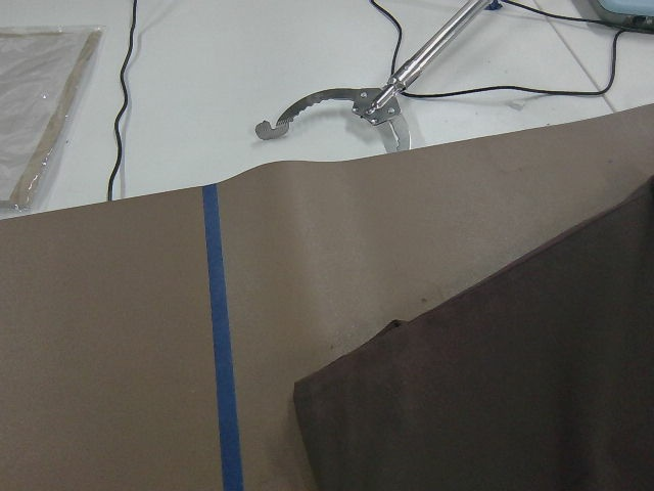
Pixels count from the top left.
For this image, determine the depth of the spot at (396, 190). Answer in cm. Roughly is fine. About 32 centimetres
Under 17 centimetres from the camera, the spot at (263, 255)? No
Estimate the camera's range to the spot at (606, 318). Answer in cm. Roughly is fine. About 27 centimetres
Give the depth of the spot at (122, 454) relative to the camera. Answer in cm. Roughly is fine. About 25 centimetres
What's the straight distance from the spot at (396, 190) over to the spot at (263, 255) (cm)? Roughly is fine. About 10 centimetres
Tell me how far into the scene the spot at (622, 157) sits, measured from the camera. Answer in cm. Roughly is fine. About 33 centimetres
